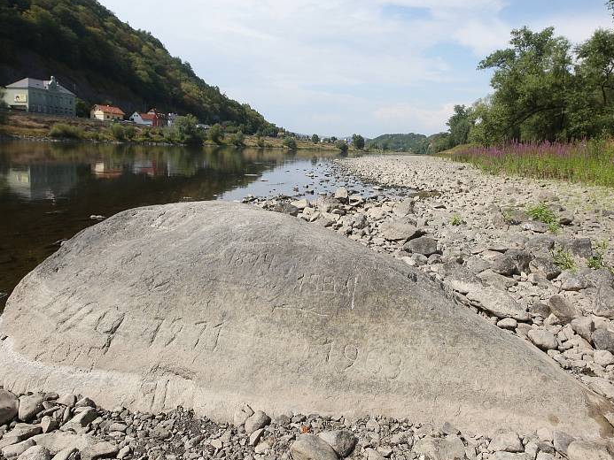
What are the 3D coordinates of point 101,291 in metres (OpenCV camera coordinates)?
(-2.75, 0.82, 5.15)

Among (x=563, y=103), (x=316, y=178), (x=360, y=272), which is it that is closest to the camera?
(x=360, y=272)

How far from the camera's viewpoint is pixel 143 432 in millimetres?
3964

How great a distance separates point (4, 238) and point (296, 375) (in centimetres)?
1223

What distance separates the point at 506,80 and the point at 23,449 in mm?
37731

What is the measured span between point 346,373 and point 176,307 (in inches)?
85.2

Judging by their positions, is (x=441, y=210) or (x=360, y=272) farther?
(x=441, y=210)

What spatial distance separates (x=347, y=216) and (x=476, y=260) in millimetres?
7181

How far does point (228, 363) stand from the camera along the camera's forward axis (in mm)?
4347

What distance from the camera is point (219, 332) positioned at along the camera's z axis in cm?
451

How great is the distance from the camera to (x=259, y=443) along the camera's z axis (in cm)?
375

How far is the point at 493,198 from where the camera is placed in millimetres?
15876

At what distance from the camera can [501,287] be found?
23.0ft

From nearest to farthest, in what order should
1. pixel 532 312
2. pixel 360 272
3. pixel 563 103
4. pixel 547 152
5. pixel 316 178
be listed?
pixel 360 272 → pixel 532 312 → pixel 547 152 → pixel 563 103 → pixel 316 178

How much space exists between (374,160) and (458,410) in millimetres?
67000

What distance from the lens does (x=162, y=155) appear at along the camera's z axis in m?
58.7

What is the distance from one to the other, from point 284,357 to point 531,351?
2.87 m

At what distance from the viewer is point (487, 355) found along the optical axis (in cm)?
431

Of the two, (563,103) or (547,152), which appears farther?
(563,103)

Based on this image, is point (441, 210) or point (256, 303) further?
point (441, 210)

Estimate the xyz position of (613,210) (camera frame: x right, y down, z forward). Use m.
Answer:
(8.30, -0.52, 10.75)

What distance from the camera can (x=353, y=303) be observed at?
4.54 m

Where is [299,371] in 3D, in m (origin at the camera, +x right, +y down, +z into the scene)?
(-0.09, 1.53, 4.24)
